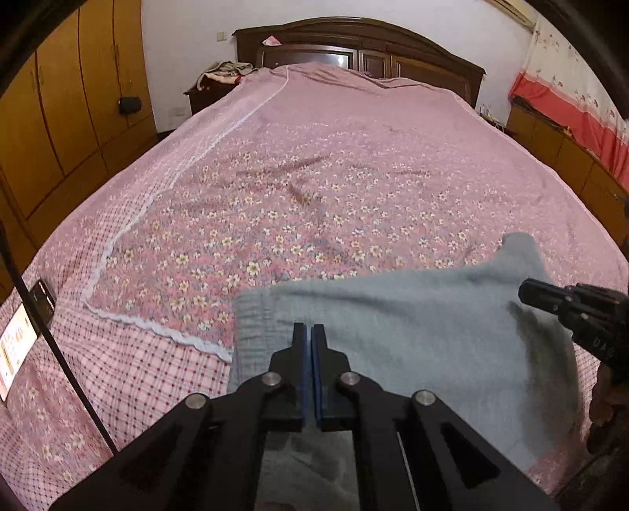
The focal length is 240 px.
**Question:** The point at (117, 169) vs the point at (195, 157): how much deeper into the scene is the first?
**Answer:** Approximately 955 mm

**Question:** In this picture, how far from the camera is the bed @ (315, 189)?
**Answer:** Approximately 264 mm

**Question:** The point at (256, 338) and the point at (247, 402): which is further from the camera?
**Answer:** The point at (256, 338)

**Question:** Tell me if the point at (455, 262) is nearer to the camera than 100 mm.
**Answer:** No

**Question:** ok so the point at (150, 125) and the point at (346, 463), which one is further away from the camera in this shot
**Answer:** The point at (150, 125)

